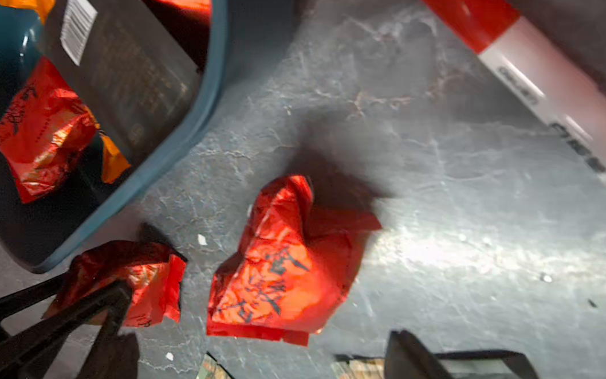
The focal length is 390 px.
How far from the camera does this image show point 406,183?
0.164 m

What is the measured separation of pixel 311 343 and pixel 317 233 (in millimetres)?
92

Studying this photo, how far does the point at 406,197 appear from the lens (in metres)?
0.166

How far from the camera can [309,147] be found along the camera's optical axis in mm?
178

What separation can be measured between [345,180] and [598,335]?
99mm

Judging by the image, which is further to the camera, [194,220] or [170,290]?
[170,290]

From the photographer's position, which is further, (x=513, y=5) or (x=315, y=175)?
(x=315, y=175)

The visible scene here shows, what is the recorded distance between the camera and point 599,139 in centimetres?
11.7

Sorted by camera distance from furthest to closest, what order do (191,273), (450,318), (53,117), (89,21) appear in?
(191,273)
(53,117)
(450,318)
(89,21)

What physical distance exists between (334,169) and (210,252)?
103 millimetres

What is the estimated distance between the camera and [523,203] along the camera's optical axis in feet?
0.482

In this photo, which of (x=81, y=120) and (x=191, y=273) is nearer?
(x=81, y=120)

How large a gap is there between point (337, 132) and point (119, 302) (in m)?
0.162

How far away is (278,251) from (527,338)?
0.099 m

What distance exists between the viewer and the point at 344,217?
16.5cm

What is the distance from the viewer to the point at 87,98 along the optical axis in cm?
18.2

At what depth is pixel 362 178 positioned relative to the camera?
172 millimetres

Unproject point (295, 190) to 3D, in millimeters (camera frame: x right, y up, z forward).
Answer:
(-4, 1, 151)

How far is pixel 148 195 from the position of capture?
24.8cm

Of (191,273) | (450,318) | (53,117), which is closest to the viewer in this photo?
(450,318)

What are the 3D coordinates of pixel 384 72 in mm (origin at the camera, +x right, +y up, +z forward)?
(31, 43, 151)

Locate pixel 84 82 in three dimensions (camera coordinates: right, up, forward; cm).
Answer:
(-10.9, 4.9, 17.6)

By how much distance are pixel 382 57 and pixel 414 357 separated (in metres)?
0.099
